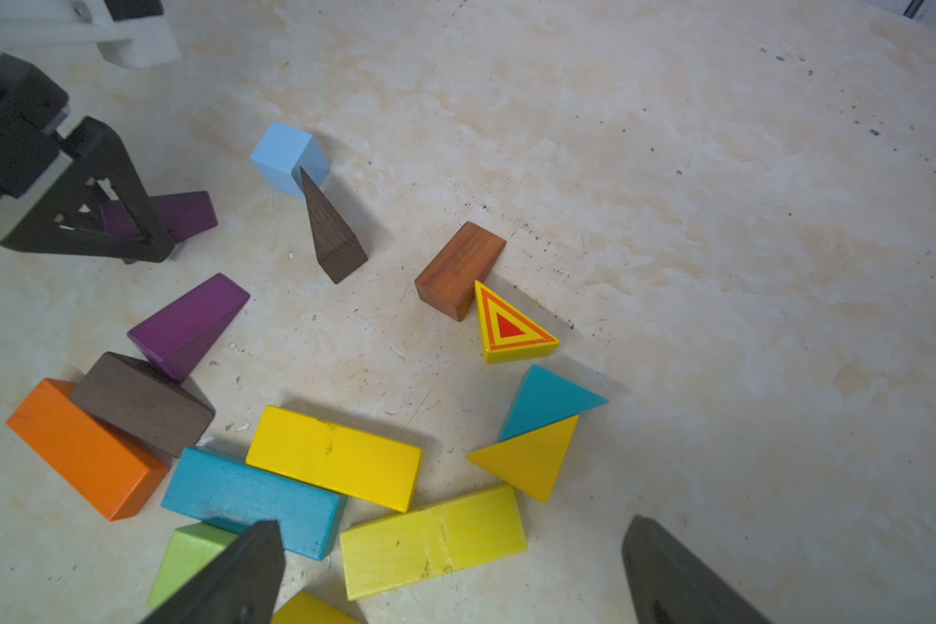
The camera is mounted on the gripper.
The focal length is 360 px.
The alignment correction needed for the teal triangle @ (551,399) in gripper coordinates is 4 cm right and 2 cm down.
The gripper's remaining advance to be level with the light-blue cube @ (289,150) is 18 cm.
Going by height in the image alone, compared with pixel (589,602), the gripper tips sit higher.
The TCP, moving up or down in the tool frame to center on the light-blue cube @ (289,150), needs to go 8 cm up.
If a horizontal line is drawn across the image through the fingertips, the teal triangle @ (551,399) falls above it.
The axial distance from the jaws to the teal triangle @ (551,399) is 8 cm.
